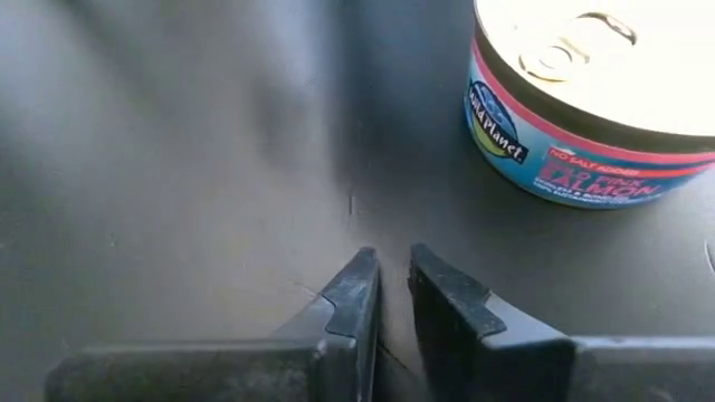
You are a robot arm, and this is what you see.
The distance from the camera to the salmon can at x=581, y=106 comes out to 7.2 cm.
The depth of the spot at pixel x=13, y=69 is 14.5 cm.
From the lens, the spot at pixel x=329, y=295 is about 7.4 cm away.
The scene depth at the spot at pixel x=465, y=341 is 6.5 cm.
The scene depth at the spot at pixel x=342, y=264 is 10.2 cm.
